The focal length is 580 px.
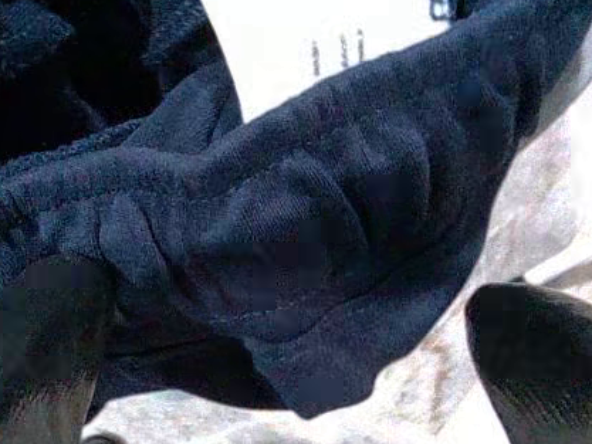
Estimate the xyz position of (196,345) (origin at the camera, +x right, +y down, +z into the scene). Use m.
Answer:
(-0.022, 0.027, 0.122)

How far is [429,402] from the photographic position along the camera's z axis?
0.660m

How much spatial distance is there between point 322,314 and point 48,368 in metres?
0.058

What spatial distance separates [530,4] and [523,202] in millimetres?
688

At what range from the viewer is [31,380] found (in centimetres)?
6.4

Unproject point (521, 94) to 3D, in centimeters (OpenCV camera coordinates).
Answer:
(4.1, -2.3, 10.7)

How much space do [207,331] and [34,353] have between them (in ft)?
0.170

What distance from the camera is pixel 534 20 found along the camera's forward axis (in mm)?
103

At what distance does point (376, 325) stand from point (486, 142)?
0.143 ft

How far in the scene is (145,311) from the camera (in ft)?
0.341

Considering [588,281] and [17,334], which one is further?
[588,281]

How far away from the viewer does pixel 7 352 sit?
0.063 m

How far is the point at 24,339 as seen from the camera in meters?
0.066

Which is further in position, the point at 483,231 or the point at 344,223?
the point at 483,231

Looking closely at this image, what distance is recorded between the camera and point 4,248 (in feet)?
0.313

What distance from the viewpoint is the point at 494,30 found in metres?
0.098

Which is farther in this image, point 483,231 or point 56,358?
point 483,231

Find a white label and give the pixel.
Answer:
(324, 23)
